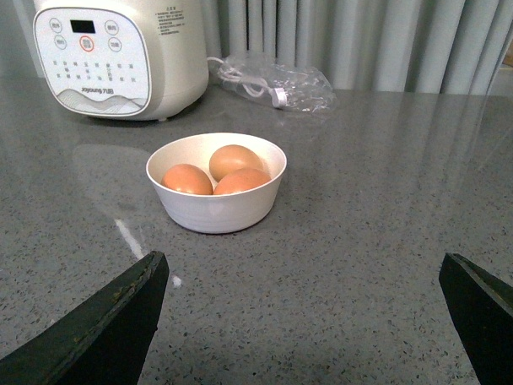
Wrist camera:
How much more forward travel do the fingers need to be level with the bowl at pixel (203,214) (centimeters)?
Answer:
13 cm
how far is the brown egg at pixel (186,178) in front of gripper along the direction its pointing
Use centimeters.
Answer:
16 cm
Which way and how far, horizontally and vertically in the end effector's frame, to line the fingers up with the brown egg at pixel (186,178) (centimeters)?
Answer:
left: 8 cm; down: 6 cm
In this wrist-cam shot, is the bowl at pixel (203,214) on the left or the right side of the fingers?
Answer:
left
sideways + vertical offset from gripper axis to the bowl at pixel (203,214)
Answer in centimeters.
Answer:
left: 6 cm; down: 8 cm
